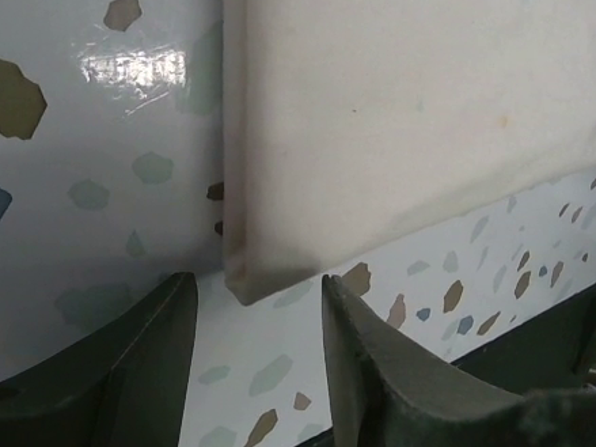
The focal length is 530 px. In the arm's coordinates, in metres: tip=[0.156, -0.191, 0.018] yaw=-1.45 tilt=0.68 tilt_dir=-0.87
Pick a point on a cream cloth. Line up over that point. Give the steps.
Cream cloth: pixel (454, 36)
Spot straight below the gripper: (256, 283)
Gap right in the picture ≈ 0.068 m
Gap up in the picture ≈ 0.061 m
Picture right, in the arm's axes = (cos(yaw), sin(yaw)) = (cos(-1.45), sin(-1.45)) = (0.121, -0.993)
Picture up, in the arm's axes = (-sin(yaw), cos(yaw)) = (0.993, 0.121)
Move = gap right · picture right + gap up · picture up = 0.068 · (0.121, -0.993) + 0.061 · (0.993, 0.121) = (0.069, -0.060) m
New position = tip + move = (0.156, -0.191) + (0.069, -0.060) = (0.225, -0.251) m
Distance to move = √(0.069² + (-0.060)²) = 0.091 m
Lined up before moving (within 0.02 m)? 0.091 ≥ 0.02, so no
